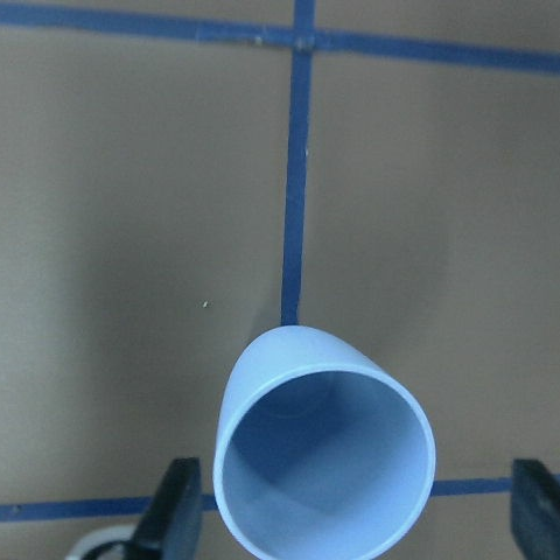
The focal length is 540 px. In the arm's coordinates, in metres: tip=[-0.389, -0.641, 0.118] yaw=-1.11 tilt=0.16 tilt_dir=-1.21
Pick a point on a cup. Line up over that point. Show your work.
Cup: pixel (324, 456)
Where the gripper would land: (296, 358)
Gap right in the picture ≈ 0.009 m
Gap up in the picture ≈ -0.040 m
Picture right, in the arm's axes = (cos(yaw), sin(yaw)) = (cos(-1.11), sin(-1.11)) = (0.445, -0.896)
Picture up, in the arm's axes = (-sin(yaw), cos(yaw)) = (0.896, 0.445)
Move = gap right · picture right + gap up · picture up = 0.009 · (0.445, -0.896) + (-0.040) · (0.896, 0.445) = (-0.032, -0.026) m
Target = tip + move = (-0.389, -0.641) + (-0.032, -0.026) = (-0.421, -0.667) m
Distance to move = √((-0.032)² + (-0.026)²) = 0.041 m
Lined up before moving (within 0.02 m)? 0.041 ≥ 0.02, so no
